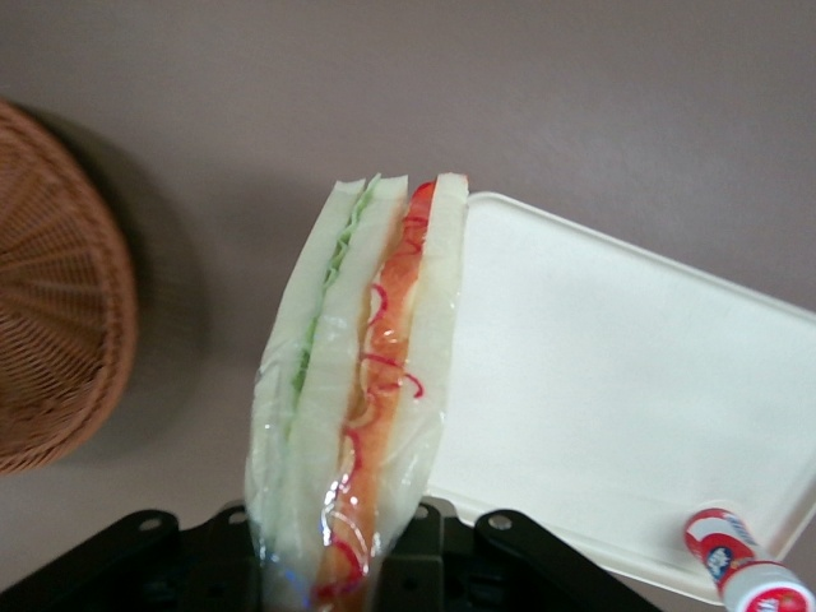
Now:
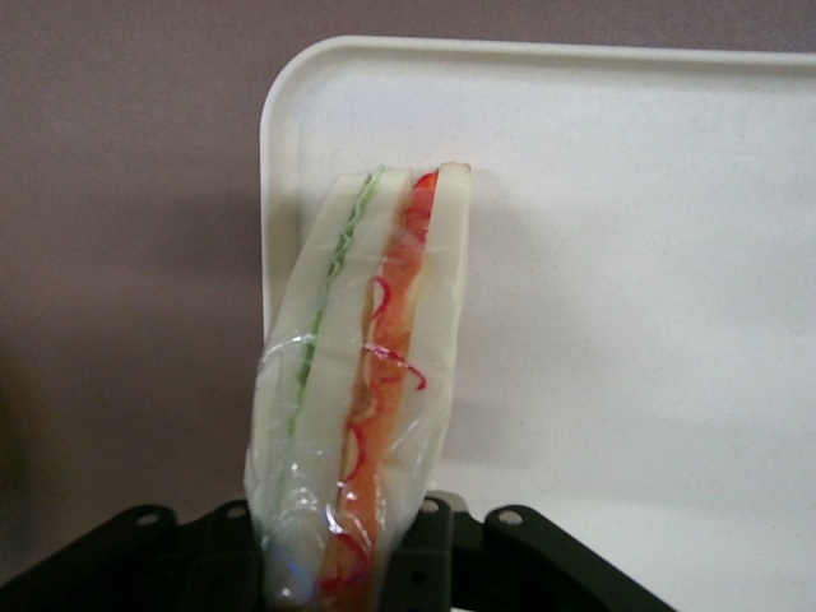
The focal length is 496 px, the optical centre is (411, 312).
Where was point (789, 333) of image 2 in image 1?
[650, 376]
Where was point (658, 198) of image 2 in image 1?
[614, 302]
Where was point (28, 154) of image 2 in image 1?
[300, 185]
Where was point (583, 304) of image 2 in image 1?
[567, 341]
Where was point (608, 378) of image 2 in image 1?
[569, 379]
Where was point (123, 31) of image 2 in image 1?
[384, 145]
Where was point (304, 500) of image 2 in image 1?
moved
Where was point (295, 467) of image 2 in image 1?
moved
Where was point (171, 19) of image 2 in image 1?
[413, 149]
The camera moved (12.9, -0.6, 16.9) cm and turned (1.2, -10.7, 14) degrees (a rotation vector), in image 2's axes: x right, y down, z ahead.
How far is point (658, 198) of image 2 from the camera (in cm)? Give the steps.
Same point in image 1: (614, 302)
Lens distortion: small
Without the rotation = (614, 302) rotated by (-1.2, 10.7, -14) degrees = (723, 246)
Disparity in x = 723 - 658 = 65 px
Pixels from centre = 723 - 411 = 312 px
Depth = (focal length * move right - pixels from centre * move ahead) / disparity = (496 * 12.9 - 312 * 16.9) / 65 = (6398.4 - 5272.8) / 65 = 1125.6 / 65 = 17.3 cm
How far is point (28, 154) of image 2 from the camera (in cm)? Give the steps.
Same point in image 1: (300, 185)
Lens distortion: small
Without the rotation = (300, 185) rotated by (-1.2, 10.7, -14) degrees = (369, 218)
Disparity in x = 369 - 28 = 341 px
Pixels from centre = 369 - 411 = -42 px
Depth = (focal length * move right - pixels from centre * move ahead) / disparity = (496 * 12.9 - (-42) * 16.9) / 341 = (6398.4 - (-709.8)) / 341 = 7108.2 / 341 = 20.8 cm
